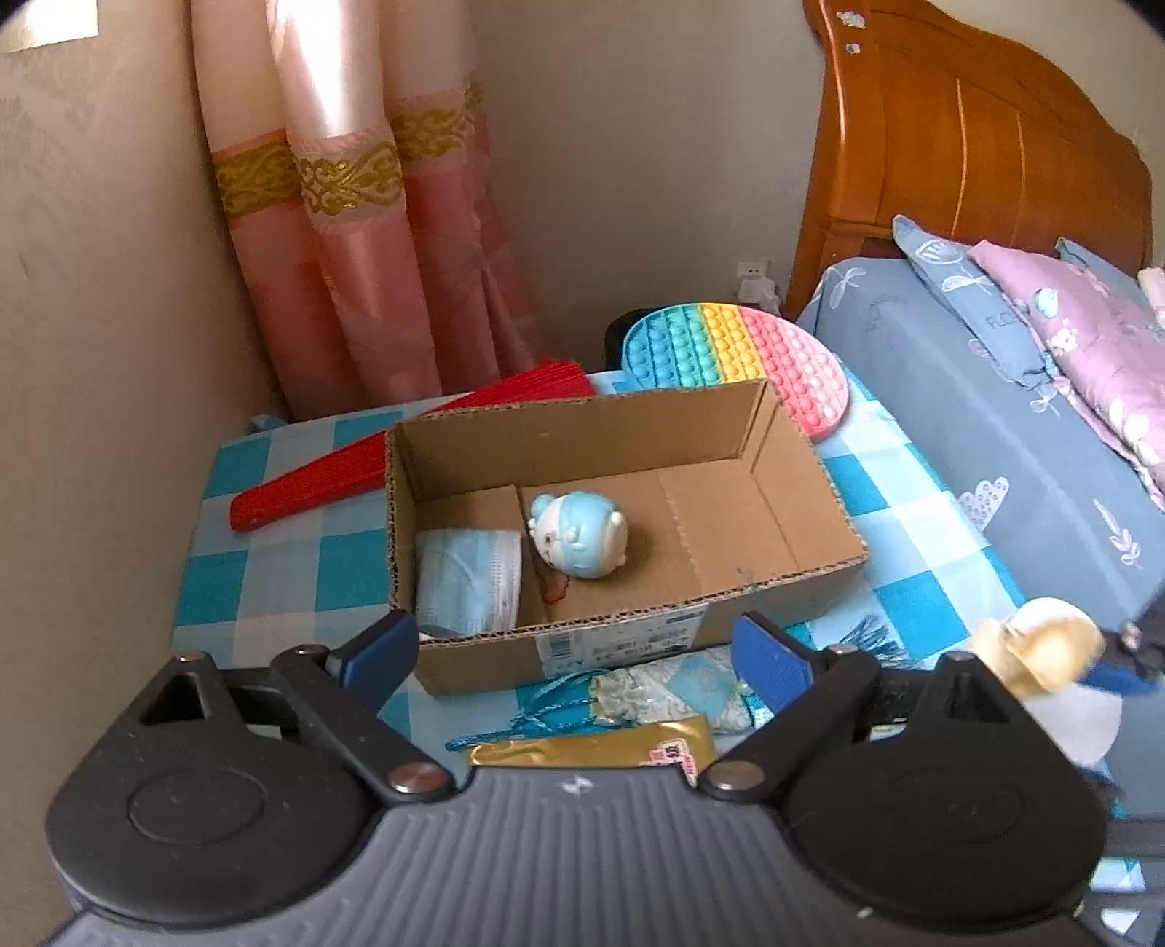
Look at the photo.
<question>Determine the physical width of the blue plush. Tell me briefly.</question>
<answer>Close to 0.052 m.</answer>
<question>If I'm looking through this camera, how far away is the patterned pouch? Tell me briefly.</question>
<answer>Looks like 0.237 m.</answer>
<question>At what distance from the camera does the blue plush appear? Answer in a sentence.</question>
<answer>The blue plush sits about 0.269 m away.</answer>
